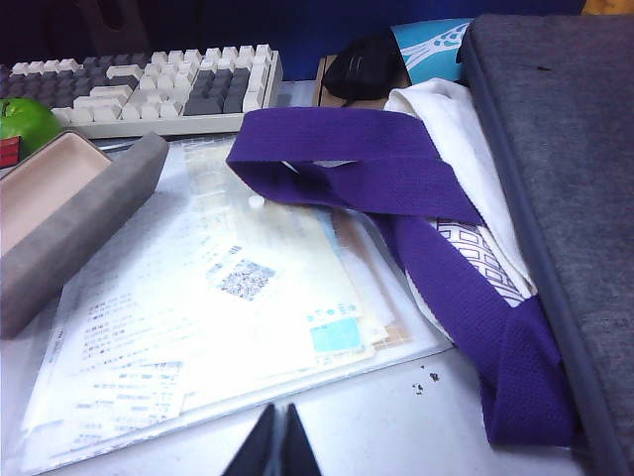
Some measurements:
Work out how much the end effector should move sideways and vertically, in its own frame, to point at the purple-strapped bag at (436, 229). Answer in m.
right by 0.068 m and down by 0.044 m
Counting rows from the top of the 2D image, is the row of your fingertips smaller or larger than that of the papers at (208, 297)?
larger
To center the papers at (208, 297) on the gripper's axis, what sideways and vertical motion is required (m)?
left by 0.063 m and down by 0.091 m
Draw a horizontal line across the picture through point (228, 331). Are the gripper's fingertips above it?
no
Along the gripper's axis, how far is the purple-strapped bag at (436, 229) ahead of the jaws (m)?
approximately 0.151 m
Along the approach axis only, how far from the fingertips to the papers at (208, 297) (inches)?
approximately 5.9 in
